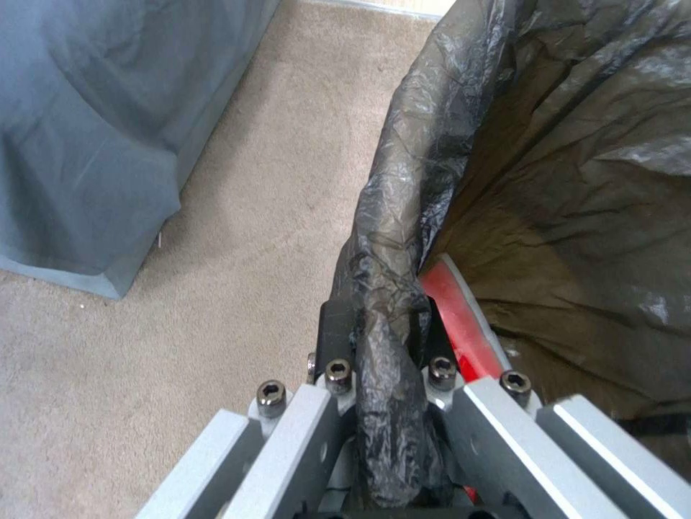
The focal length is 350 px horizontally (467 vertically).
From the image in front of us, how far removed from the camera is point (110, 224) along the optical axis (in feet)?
1.357

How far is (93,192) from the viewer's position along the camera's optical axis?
1.256 ft

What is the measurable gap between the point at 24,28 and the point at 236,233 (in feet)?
1.086

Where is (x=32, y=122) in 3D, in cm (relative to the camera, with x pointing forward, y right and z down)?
(32.9, -29.4, -9.9)

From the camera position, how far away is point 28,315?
542mm

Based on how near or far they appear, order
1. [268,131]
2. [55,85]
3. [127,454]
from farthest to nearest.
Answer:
[268,131] → [127,454] → [55,85]

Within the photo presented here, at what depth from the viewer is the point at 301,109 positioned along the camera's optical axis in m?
0.755

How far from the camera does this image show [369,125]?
0.738m

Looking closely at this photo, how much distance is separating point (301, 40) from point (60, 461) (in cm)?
77.9

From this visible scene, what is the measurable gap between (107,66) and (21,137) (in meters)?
0.102

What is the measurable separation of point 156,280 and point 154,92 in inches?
9.06

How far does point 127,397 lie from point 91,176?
24.4 cm

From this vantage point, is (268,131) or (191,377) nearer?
(191,377)

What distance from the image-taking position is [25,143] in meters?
0.330

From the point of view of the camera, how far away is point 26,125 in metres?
0.327

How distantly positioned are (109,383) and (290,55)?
63.9cm

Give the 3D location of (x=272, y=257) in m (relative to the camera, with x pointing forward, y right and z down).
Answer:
(0.595, -0.121, -0.006)

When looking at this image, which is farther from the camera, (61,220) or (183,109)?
(183,109)

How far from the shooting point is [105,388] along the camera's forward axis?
495mm

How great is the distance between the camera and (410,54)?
0.845 meters

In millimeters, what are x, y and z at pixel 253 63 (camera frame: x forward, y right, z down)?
(821, -213, -348)

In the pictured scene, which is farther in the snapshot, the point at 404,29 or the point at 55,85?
the point at 404,29

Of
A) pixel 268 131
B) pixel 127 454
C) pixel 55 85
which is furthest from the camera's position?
pixel 268 131
